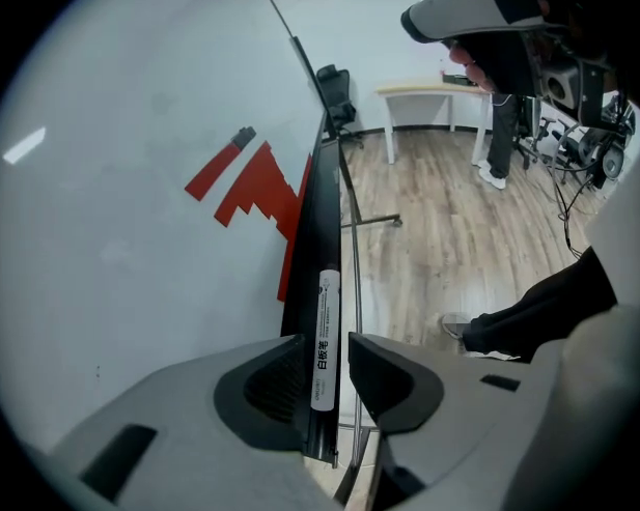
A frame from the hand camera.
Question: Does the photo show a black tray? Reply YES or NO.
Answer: YES

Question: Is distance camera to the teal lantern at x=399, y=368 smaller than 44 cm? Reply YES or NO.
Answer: There isn't a teal lantern in this view.

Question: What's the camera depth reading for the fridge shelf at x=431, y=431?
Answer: I can't answer that: there isn't a fridge shelf in the photo.

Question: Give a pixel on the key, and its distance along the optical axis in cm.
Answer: There isn't a key in this view.

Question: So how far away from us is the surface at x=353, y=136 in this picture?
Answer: ~209.5 cm

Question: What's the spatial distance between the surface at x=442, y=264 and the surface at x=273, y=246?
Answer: ~113.8 cm

